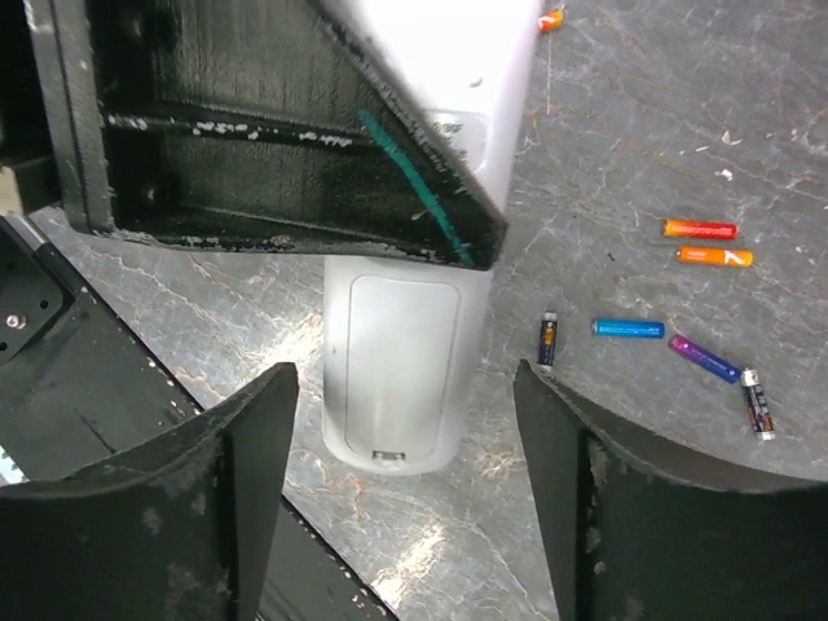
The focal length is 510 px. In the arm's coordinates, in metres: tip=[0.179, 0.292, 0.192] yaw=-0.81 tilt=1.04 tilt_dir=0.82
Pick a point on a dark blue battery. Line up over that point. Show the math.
Dark blue battery: at (628, 329)
Where the gripper would land: (404, 373)
Gap right in the image ≈ 0.121 m
Gap up in the image ≈ 0.030 m
Image right, in the arm's axes = (cos(yaw), sin(yaw)) = (cos(-0.81), sin(-0.81)) = (0.689, -0.724)
Image up, in the arm's axes = (-sin(yaw), cos(yaw)) = (0.724, 0.689)
Move = gap right × image right + gap up × image up = 0.121 × (0.689, -0.724) + 0.030 × (0.724, 0.689) = (0.105, -0.067) m
Target = tip + move = (0.179, 0.292) + (0.105, -0.067) = (0.284, 0.225) m
Length of the move = √(0.105² + (-0.067)²) = 0.125 m
Lined up to begin with (within 0.02 m)? 0.125 ≥ 0.02, so no
